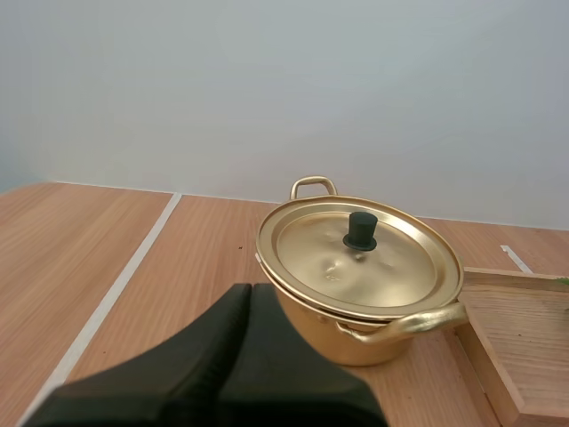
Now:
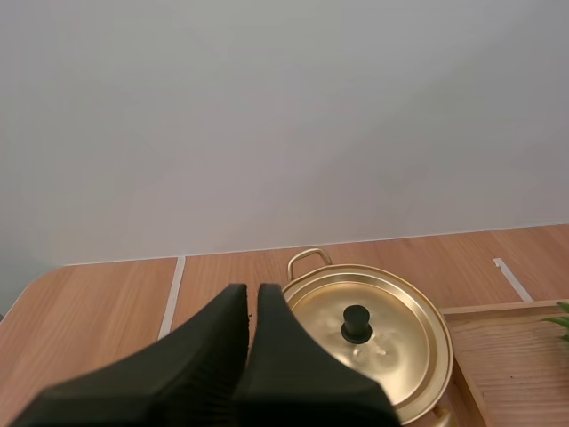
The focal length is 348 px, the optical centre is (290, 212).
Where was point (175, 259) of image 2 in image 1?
[170, 194]
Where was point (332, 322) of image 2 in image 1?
[334, 233]
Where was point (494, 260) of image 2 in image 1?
[501, 246]
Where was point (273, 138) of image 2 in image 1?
[297, 72]
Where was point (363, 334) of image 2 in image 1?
[367, 243]
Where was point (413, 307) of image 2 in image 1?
[420, 239]
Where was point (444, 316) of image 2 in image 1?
hidden
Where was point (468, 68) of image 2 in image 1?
[496, 32]
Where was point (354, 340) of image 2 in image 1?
[357, 246]
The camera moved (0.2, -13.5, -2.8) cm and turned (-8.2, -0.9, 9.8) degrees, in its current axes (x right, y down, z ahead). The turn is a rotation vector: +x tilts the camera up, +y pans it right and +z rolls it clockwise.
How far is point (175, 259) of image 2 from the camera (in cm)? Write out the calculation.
Same point in image 1: (170, 194)
Lens distortion: small
Without the rotation = (170, 194) rotated by (8.2, 0.9, -9.8) degrees = (169, 164)
Disparity in y = 164 - 259 = -95 px
Pixels from centre = 164 - 212 = -48 px
Depth = (focal length * move down - pixels from centre * move ahead) / disparity = (348 * (-13.5) - (-48) * (-2.8)) / (-95) = (-4698 - 134.4) / (-95) = -4832.4 / (-95) = 50.9 cm
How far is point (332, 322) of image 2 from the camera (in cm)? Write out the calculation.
Same point in image 1: (334, 233)
Lens distortion: small
Without the rotation = (334, 233) rotated by (8.2, 0.9, -9.8) degrees = (338, 175)
Disparity in y = 175 - 322 = -147 px
Pixels from centre = 175 - 212 = -37 px
Depth = (focal length * move down - pixels from centre * move ahead) / disparity = (348 * (-13.5) - (-37) * (-2.8)) / (-147) = (-4698 - 103.6) / (-147) = -4801.6 / (-147) = 32.7 cm
